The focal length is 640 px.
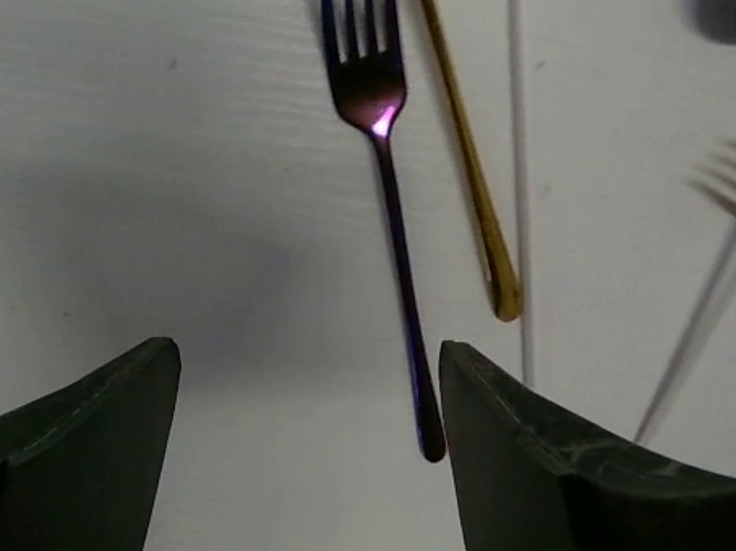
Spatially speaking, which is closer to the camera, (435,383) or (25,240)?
(25,240)

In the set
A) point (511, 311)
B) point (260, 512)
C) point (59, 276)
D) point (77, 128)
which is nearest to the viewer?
point (77, 128)

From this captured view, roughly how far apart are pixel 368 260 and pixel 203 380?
7.8cm

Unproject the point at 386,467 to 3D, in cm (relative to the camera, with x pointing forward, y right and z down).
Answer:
(28.6, 0.8, 8.6)

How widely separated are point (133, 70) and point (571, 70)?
13.9cm

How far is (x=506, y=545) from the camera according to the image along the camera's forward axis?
0.309ft

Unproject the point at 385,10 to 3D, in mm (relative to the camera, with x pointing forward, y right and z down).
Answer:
(188, 5, -78)

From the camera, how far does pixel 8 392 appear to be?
220 mm

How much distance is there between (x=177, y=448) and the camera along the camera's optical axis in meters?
0.25

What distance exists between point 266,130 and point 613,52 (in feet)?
0.38

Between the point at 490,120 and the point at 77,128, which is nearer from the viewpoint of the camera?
the point at 77,128

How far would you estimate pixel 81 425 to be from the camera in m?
0.09

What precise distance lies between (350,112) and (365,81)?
1.0 centimetres

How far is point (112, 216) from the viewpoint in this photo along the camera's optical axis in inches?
7.81

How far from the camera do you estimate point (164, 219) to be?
20.3 centimetres

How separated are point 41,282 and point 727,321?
0.28 metres

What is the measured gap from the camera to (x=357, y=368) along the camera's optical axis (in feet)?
0.83

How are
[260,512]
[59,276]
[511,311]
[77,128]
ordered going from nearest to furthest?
[77,128], [59,276], [511,311], [260,512]

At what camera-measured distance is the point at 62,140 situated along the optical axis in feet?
0.60

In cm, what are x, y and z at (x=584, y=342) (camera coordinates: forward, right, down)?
(27.7, 9.2, 2.9)

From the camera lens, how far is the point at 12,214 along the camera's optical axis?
0.19 meters

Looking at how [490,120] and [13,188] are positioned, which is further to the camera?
[490,120]

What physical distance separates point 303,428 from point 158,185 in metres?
0.12
